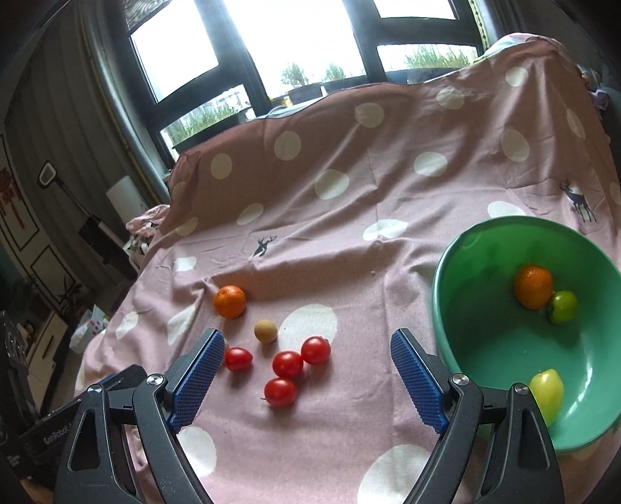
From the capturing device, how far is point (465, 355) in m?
0.16

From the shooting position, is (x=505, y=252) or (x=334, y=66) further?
(x=334, y=66)

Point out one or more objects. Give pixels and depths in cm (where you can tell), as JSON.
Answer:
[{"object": "small tan fruit", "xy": [266, 331], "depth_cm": 24.9}, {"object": "green bowl", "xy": [438, 287], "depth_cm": 14.1}, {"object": "green fruit", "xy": [563, 307]}, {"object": "yellow fruit", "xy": [547, 392]}]

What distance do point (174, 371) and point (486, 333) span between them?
0.766 feet

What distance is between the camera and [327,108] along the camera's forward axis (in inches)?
18.25

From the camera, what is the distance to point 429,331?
0.553ft

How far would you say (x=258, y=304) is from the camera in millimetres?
309

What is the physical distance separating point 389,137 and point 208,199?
0.47m

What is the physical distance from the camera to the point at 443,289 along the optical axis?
15.6 centimetres

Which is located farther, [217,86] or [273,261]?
[217,86]

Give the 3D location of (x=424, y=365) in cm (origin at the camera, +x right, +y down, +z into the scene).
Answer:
(4.5, 3.9, 8.1)

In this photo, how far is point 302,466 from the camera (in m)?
0.14

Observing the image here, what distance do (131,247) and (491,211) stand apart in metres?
0.94

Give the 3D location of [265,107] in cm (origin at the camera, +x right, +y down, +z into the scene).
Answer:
(-21.6, -77.7, 97.3)

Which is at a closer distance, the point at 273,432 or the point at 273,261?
the point at 273,432

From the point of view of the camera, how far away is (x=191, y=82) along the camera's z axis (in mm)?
851

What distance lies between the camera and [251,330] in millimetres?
280

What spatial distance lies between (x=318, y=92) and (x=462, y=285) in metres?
1.24
